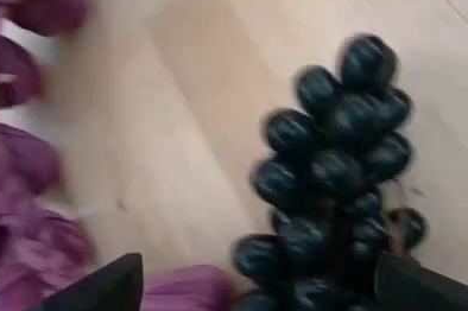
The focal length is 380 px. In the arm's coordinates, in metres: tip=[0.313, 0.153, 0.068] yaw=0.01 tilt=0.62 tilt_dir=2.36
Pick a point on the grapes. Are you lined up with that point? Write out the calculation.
Grapes: at (331, 185)
Where the gripper would land if it went straight down: (290, 263)
Offset right in the image ~ 0.015 m
Offset up in the image ~ 0.025 m
Image right, in the arm's axes = (cos(yaw), sin(yaw)) = (cos(0.01), sin(0.01)) = (1.000, 0.010)
Image up, in the arm's axes = (-sin(yaw), cos(yaw)) = (-0.010, 1.000)
Move = offset right * image right + offset up * image up = 0.015 * (1.000, 0.010) + 0.025 * (-0.010, 1.000) = (0.015, 0.025) m
Target = tip + move = (0.313, 0.153) + (0.015, 0.025) = (0.328, 0.178) m
Distance to move = sqrt(0.015**2 + 0.025**2) = 0.029 m
Lined up (within 0.02 m)? 0.029 >= 0.02, so no
